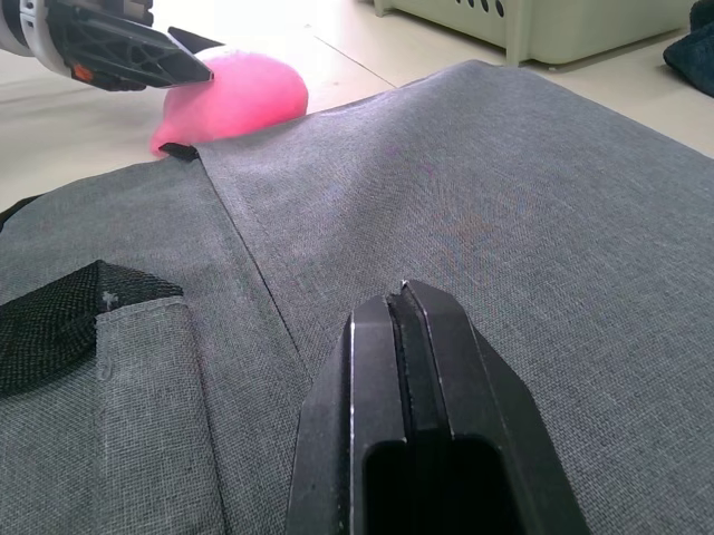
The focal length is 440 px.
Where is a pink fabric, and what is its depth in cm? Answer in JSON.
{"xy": [257, 91], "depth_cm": 25.7}
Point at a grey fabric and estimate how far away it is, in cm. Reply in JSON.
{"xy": [476, 181], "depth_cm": 17.2}
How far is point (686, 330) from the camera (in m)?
0.115
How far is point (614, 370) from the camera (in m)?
0.106
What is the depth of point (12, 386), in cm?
11.4
